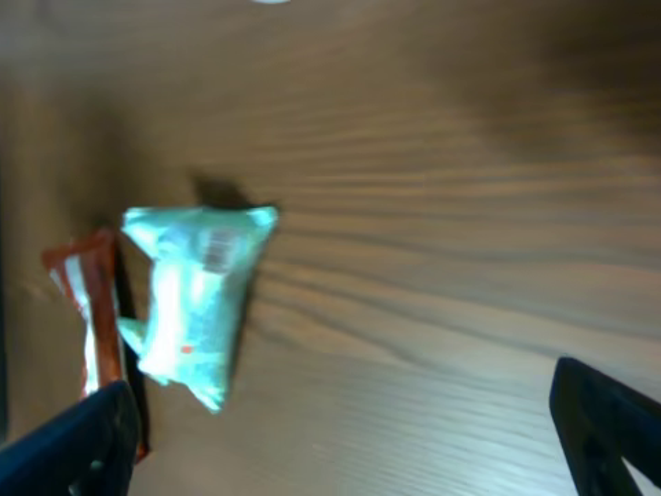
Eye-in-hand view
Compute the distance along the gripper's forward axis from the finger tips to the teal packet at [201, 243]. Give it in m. The teal packet at [201, 243] is 0.137m ahead.
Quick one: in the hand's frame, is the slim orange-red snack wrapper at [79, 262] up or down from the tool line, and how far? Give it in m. Go 0.067m down.
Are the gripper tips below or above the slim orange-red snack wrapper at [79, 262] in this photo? In the photo, the gripper tips are below the slim orange-red snack wrapper at [79, 262].
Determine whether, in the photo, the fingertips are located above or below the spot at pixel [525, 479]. In the photo, the fingertips are above the spot at pixel [525, 479].
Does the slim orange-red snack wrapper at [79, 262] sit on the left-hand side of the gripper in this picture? yes
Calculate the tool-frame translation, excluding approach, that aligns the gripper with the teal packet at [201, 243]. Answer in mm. You'd move 67mm to the left and 23mm down.
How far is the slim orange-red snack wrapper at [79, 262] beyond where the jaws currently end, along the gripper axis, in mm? Estimated 202mm.
